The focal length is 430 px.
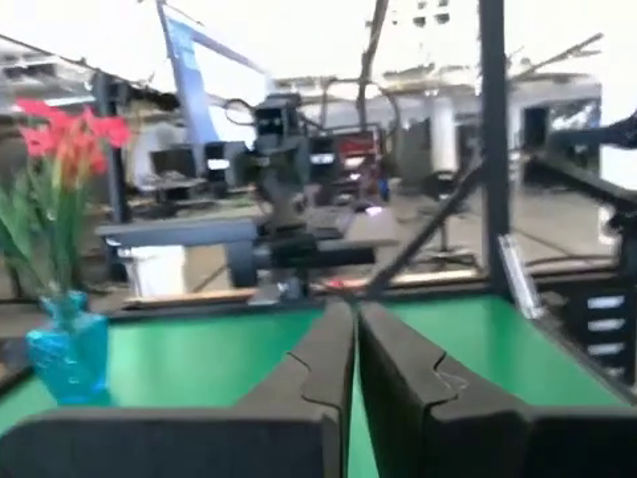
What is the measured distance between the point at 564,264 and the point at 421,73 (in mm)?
3724

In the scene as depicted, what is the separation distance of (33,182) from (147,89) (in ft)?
2.55

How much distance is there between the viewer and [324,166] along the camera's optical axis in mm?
583

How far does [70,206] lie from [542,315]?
0.67 meters

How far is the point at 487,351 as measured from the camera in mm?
553

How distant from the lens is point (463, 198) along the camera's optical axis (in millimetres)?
721

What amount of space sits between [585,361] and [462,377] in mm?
540

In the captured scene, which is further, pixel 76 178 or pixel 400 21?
pixel 400 21

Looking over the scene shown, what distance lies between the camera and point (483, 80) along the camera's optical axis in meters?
0.69

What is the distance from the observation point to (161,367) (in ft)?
1.93

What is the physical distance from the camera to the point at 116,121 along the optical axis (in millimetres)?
492

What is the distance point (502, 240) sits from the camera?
722mm

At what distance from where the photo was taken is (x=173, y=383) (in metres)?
0.54

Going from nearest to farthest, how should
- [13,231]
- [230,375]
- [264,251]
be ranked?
[13,231], [230,375], [264,251]

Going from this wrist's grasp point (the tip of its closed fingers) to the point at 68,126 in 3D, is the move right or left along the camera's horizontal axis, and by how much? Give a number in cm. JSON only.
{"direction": "left", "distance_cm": 29.2}

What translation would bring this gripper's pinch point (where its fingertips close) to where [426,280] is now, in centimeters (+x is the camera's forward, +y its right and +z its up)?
(70.4, 19.5, -5.9)

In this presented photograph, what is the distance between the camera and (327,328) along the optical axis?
86mm

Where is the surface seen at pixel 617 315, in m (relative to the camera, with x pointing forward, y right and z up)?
(0.734, 0.515, -0.131)

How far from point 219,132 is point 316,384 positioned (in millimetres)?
1148

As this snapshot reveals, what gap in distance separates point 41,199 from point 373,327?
0.52 m

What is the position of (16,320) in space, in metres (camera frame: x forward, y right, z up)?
(3.540, -2.527, -0.684)

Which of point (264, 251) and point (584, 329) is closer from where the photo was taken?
point (584, 329)

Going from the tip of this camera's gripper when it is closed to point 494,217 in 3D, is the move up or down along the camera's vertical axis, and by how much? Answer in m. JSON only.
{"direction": "up", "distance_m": 0.057}

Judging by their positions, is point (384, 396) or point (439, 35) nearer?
point (384, 396)

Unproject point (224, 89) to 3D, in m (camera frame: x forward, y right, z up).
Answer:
(1.206, -0.263, 0.419)

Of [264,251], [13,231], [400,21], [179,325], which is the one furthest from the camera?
[400,21]

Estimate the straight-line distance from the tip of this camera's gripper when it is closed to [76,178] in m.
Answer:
0.49
